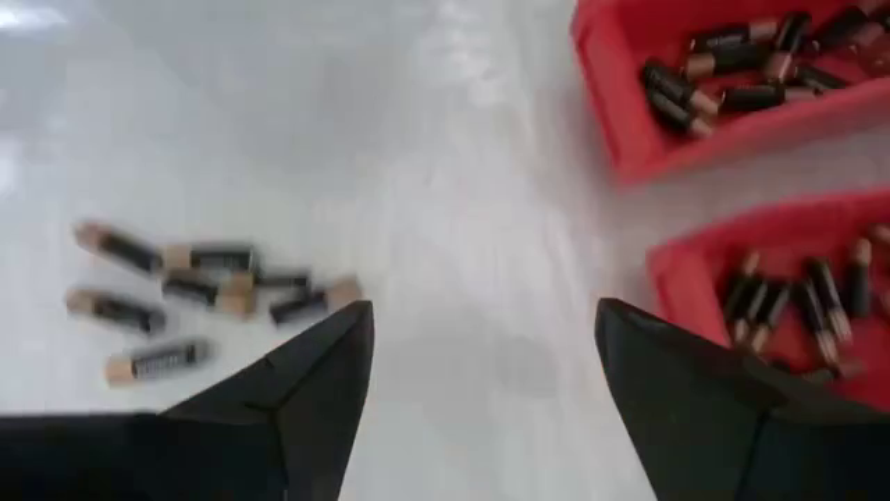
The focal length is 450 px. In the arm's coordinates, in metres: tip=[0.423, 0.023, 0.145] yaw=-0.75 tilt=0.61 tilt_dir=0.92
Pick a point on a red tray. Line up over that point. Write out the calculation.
Red tray: at (607, 35)
Going straight down, the gripper lands at: (481, 344)
Offset right in the image: about 0.065 m
Offset up in the image: about 0.148 m
Image right, in the arm's axes = (cos(yaw), sin(yaw)) = (cos(-0.75), sin(-0.75)) = (0.732, -0.682)
Image up, in the arm's axes = (-sin(yaw), cos(yaw)) = (0.682, 0.732)
Move = offset right * image right + offset up * image up = 0.065 * (0.732, -0.682) + 0.148 * (0.682, 0.732) = (0.149, 0.064) m
Goal = tip + move = (0.423, 0.023) + (0.149, 0.064) = (0.572, 0.087) m
Distance to move = sqrt(0.149^2 + 0.064^2) = 0.162 m
Lined up already (within 0.02 m)? 0.162 >= 0.02, so no
